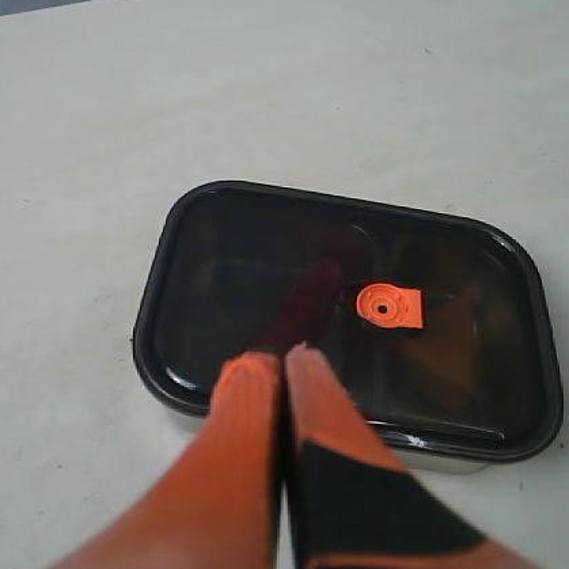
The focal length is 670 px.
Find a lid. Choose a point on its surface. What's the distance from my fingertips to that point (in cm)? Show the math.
Where the fingertips would meet: pixel (284, 400), depth ≈ 12.0 cm
Lid: pixel (459, 380), depth ≈ 40.0 cm
Ahead = object depth - fingertip depth = 40.0 - 12.0 = 28.0 cm
Right of the fingertips ≈ 10.8 cm
Down from the fingertips ≈ 6.3 cm
Distance = sqrt(ahead^2 + right^2 + down^2) = sqrt(28.0^2 + 10.8^2 + 6.3^2) = 30.7 cm
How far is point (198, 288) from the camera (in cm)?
43.6
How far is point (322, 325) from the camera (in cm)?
41.8
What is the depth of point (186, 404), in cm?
32.4
